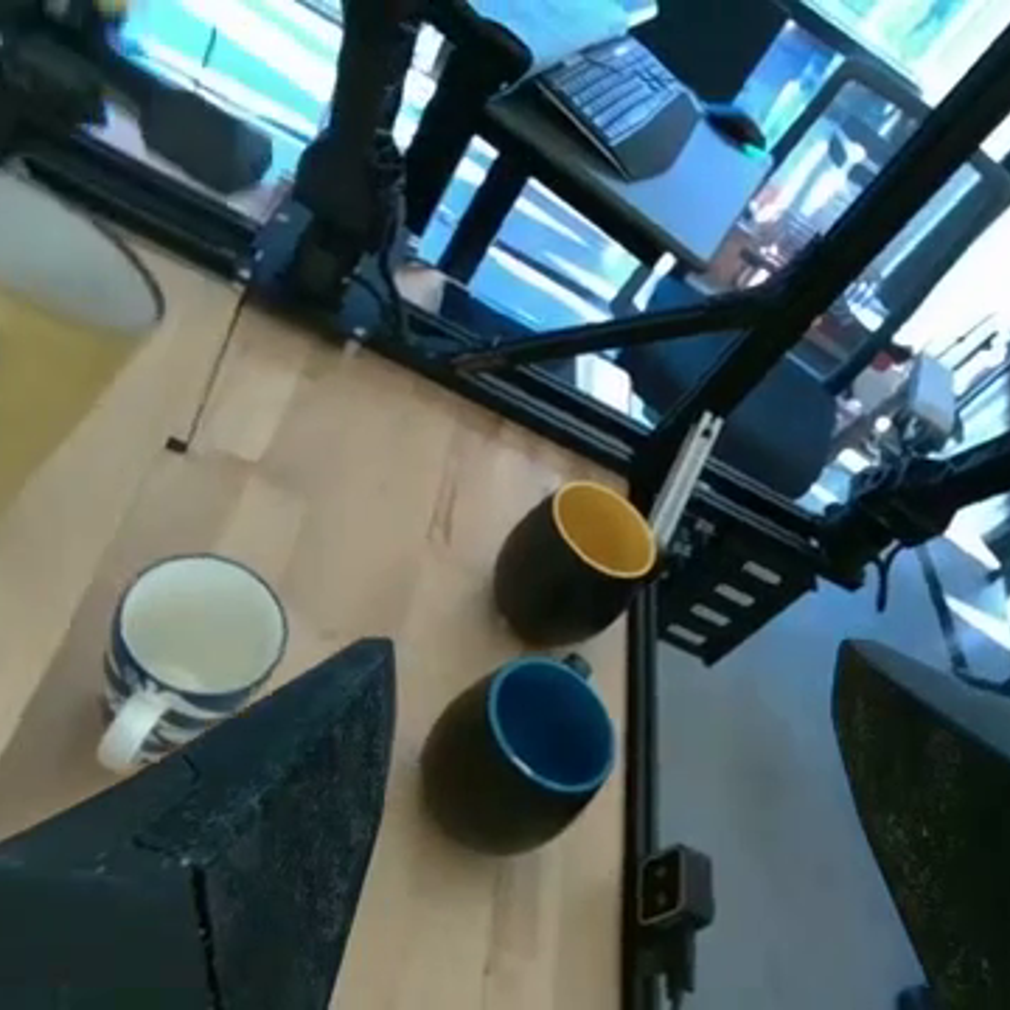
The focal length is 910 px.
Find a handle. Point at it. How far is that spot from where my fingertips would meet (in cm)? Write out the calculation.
Where the fingertips would meet: at (612, 673), depth ≈ 11.0 cm
Handle: at (141, 714), depth ≈ 43.1 cm
Ahead = object depth − fingertip depth = 43.1 − 11.0 = 32.1 cm
Right of the fingertips ≈ -19.4 cm
Down from the fingertips ≈ 7.6 cm
Distance = √(ahead² + right² + down²) = √(32.1² + (-19.4)² + 7.6²) = 38.3 cm
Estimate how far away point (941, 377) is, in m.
2.007
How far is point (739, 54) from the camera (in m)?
3.176
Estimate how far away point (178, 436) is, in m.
0.667
